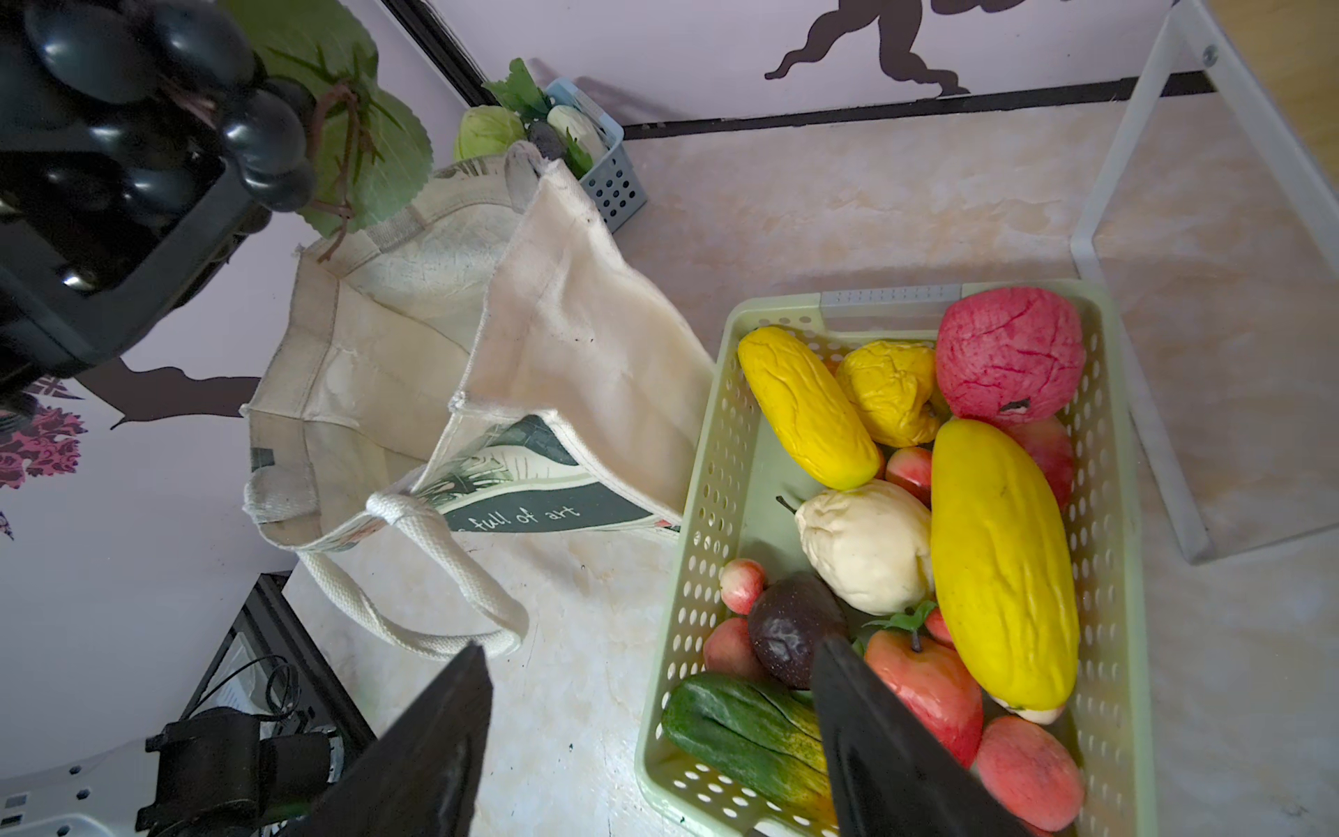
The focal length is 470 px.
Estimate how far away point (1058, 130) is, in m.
0.365
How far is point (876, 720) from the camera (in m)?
0.070
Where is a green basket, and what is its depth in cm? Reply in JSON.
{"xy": [696, 508], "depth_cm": 30.4}
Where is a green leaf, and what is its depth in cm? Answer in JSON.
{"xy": [367, 145], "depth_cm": 17.9}
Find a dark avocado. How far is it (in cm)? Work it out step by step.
Location: (790, 626)
Edges: (763, 667), (828, 588)
Size in pixels = sqrt((828 - 763)**2 + (667 - 588)**2) = 102 px
Real size ~ 5.7 cm
Distance from the camera = focal length * real size / size in pixels = 470 * 5.7 / 102 = 26.3 cm
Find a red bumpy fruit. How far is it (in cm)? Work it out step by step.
Location: (1010, 354)
Edges: (999, 288), (1019, 423)
Size in pixels = sqrt((1019 - 999)**2 + (423 - 288)**2) = 136 px
Real size ~ 6.6 cm
Distance from the camera = focal length * real size / size in pixels = 470 * 6.6 / 136 = 22.8 cm
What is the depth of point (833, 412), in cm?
28.4
